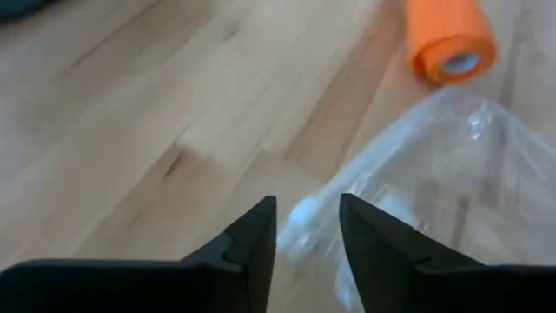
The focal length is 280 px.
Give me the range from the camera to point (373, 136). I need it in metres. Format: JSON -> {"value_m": 0.17}
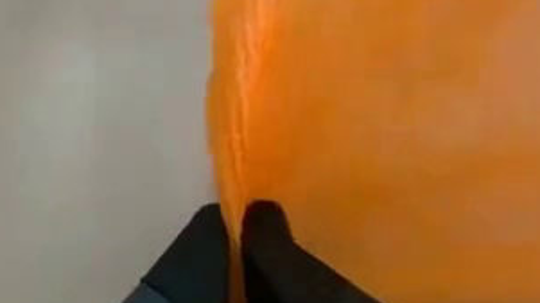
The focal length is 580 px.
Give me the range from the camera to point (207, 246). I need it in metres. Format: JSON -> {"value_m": 0.09}
